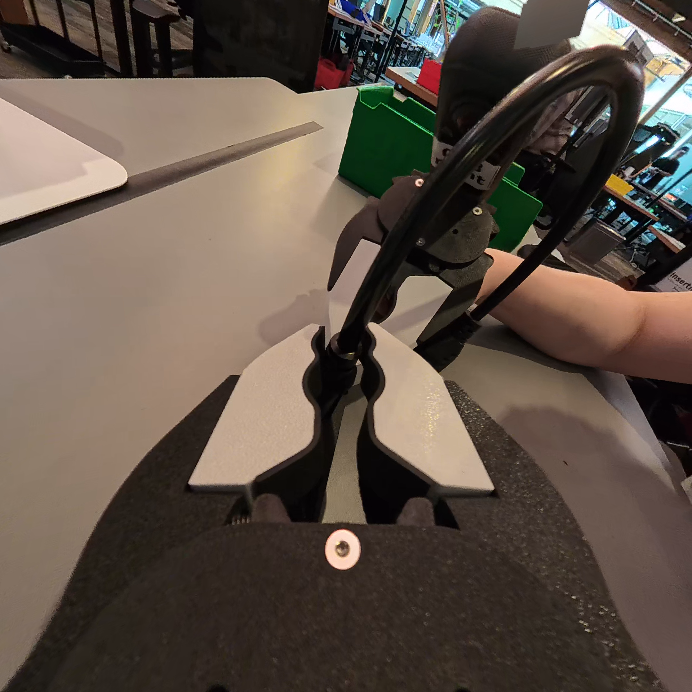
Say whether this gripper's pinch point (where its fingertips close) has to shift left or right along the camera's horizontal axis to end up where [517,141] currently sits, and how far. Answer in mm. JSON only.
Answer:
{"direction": "right", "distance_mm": 75}

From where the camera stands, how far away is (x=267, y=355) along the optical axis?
104mm

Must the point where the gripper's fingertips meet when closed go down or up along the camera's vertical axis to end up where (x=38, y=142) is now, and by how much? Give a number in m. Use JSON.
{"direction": "up", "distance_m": 0.152}

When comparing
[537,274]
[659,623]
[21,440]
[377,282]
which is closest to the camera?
[377,282]

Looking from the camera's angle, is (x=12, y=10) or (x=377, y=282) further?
(x=12, y=10)

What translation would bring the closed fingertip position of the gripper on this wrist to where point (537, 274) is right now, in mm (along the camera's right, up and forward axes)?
(198, 65, 155)

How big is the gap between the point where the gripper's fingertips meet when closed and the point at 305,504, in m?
0.092

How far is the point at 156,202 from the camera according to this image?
24.5 cm

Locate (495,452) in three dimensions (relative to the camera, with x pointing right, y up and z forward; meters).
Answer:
(0.036, -0.026, 0.071)

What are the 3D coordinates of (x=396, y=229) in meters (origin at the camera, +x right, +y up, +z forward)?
(0.016, 0.037, 0.092)

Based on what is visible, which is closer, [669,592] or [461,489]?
[461,489]

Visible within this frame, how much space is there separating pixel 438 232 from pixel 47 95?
15.52 inches

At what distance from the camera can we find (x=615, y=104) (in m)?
0.080

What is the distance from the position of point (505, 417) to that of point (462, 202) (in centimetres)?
18.0

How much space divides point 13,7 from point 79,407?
9.993 ft

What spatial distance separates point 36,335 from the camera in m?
0.149

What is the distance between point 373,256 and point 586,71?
117mm

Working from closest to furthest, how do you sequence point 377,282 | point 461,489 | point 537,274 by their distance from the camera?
point 461,489 → point 377,282 → point 537,274

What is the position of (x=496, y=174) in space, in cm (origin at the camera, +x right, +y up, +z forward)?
(8.3, 9.4, 16.0)

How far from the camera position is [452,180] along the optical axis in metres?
0.080

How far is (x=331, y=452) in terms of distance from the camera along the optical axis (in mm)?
172

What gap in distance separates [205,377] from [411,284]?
134 mm

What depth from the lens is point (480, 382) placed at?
26.9 centimetres

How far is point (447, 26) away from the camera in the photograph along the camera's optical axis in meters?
4.155

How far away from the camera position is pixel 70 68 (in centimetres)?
154.0

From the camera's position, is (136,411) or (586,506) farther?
(586,506)

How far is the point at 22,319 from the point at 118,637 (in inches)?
7.26
